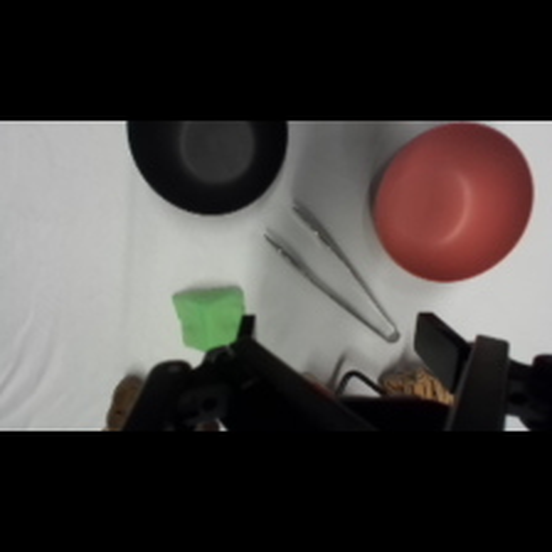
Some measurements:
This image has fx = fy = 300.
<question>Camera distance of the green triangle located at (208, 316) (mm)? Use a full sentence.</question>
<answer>In this image, the depth of the green triangle located at (208, 316) is roughly 388 mm.</answer>
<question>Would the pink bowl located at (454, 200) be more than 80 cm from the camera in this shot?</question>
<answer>No</answer>
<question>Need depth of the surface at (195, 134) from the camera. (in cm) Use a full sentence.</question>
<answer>The range from the camera to the surface at (195, 134) is 37.9 cm.</answer>
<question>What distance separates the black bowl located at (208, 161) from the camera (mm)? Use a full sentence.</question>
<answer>Seen from the camera, the black bowl located at (208, 161) lies at a depth of 386 mm.</answer>
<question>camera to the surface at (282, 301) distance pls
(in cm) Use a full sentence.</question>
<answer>Along the camera's viewing axis, the surface at (282, 301) is 42.5 cm out.</answer>
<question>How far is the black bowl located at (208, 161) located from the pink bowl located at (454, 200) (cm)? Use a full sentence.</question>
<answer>In the real scene, the black bowl located at (208, 161) and the pink bowl located at (454, 200) are separated by 32.2 cm, point to point.</answer>
